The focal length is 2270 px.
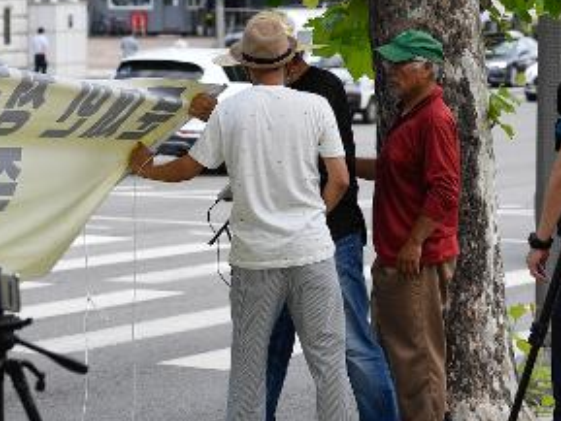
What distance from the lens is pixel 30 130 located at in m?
8.56

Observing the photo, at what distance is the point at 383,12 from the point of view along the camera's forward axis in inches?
389

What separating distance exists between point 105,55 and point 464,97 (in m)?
70.0

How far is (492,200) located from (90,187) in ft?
6.66

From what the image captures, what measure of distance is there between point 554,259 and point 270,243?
318cm

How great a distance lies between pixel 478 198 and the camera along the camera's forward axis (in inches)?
395

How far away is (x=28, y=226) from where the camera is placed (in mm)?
8642

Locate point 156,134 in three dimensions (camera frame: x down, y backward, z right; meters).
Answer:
(-0.31, -9.23, -0.50)

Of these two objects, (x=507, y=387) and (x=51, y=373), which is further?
(x=51, y=373)

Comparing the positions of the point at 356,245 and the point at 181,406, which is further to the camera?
the point at 181,406

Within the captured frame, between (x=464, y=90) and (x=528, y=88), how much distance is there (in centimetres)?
4445

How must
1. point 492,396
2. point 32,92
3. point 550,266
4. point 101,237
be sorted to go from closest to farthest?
point 32,92
point 492,396
point 550,266
point 101,237

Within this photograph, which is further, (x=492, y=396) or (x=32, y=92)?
(x=492, y=396)

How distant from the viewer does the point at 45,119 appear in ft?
28.2

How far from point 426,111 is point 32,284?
860cm

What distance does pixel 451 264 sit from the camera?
9729mm

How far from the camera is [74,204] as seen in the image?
8.86m

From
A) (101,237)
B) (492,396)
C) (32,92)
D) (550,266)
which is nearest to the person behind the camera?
(32,92)

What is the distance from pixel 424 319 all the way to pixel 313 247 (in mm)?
918

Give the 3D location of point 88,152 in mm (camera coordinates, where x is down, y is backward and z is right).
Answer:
(-228, -8923, -751)

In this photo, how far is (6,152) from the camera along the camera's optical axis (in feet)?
27.8

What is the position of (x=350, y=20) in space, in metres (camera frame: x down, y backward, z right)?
(-0.89, -10.56, 0.33)

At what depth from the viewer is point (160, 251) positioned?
20732 millimetres
